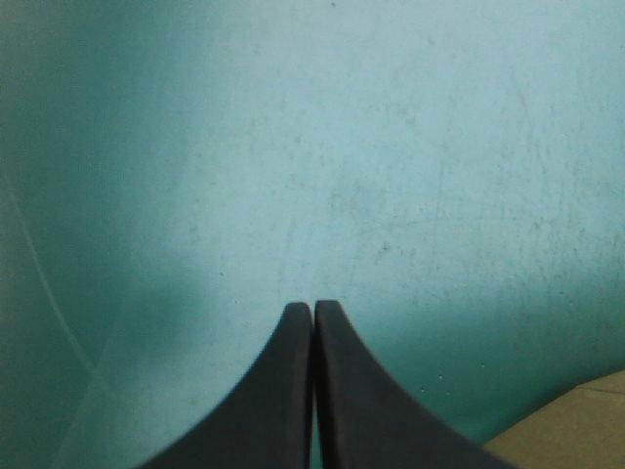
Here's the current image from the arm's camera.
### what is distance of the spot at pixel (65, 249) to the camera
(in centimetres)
21.5

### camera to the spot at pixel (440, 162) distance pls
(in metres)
0.295

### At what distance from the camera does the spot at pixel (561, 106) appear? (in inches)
13.2

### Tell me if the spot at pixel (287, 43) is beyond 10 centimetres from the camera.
Yes.

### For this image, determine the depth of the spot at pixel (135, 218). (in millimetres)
227

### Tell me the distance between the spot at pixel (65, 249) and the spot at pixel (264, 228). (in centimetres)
9.1

